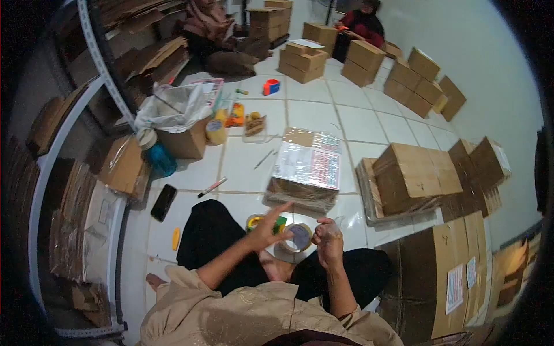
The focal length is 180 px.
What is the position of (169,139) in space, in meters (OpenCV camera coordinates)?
(-0.438, -0.132, 0.612)

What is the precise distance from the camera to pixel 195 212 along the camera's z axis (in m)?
0.529

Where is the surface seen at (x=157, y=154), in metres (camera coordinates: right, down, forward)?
(-0.497, -0.071, 0.612)

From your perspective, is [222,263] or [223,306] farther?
[222,263]

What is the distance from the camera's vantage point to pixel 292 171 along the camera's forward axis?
0.561 meters

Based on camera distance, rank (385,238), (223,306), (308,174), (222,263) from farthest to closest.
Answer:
(385,238) → (308,174) → (222,263) → (223,306)

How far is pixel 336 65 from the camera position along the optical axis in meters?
1.223

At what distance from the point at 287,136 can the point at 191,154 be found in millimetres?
426

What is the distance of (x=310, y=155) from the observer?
0.597m

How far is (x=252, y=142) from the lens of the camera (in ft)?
2.767

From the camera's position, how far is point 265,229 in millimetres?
387

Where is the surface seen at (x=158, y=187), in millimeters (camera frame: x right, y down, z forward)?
(-545, 71, 675)

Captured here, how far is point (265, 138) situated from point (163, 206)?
0.568 m

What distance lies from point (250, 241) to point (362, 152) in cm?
74.5

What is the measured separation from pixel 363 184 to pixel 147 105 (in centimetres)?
100.0

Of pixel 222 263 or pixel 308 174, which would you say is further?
pixel 308 174

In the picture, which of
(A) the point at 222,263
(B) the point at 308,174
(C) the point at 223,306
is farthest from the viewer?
(B) the point at 308,174

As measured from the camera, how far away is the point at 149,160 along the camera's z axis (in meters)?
0.593

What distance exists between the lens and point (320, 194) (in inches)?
22.45

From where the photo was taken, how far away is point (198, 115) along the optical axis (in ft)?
2.062

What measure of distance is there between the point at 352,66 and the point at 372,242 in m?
1.212

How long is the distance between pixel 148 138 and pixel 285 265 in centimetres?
67.5
